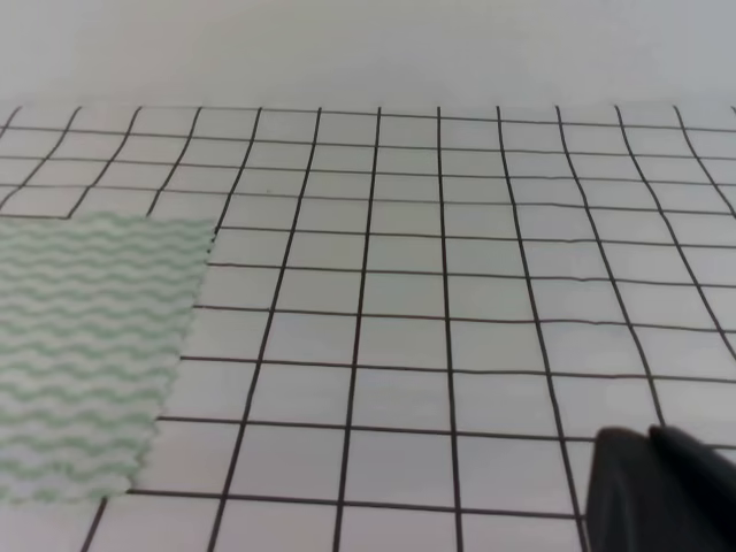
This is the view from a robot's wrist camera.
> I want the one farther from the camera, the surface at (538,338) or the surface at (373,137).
the surface at (373,137)
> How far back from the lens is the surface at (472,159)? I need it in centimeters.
approximately 50.2 centimetres
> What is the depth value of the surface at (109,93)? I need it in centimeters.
approximately 54.1 centimetres
